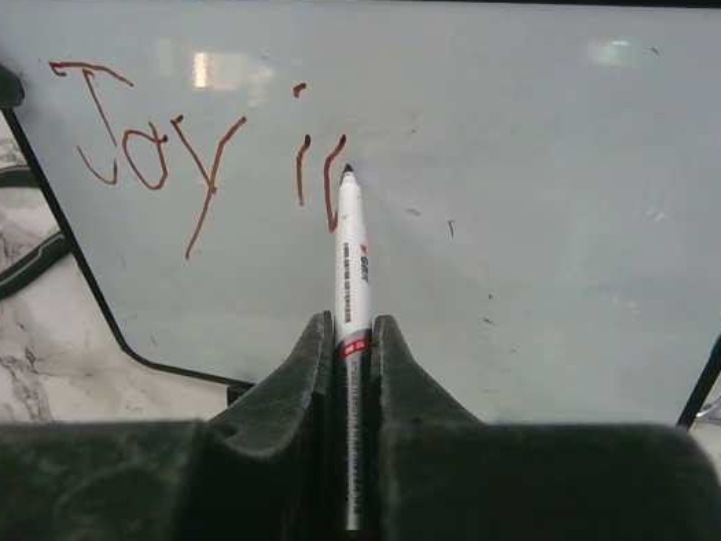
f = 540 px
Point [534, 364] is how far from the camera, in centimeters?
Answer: I'd say 22.8 centimeters.
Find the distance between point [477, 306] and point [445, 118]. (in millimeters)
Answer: Straight line: 80 millimeters.
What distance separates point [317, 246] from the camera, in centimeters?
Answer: It's roughly 23.0 centimeters from the lens.
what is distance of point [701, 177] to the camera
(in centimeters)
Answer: Estimated at 16.0 centimeters.
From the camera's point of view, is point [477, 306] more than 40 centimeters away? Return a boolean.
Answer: False
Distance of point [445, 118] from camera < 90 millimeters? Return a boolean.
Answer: False
